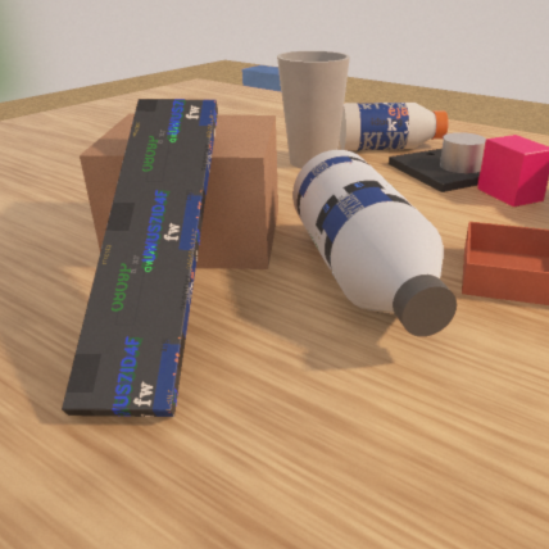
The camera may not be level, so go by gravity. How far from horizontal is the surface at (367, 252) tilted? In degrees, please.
57

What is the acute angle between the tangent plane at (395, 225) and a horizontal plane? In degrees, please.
30

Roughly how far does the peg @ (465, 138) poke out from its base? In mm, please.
28

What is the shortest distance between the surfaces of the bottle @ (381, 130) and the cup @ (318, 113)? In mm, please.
12

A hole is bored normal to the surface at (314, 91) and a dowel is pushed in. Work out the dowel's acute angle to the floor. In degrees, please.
6

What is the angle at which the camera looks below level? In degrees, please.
29

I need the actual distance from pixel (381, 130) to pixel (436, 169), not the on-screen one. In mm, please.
86

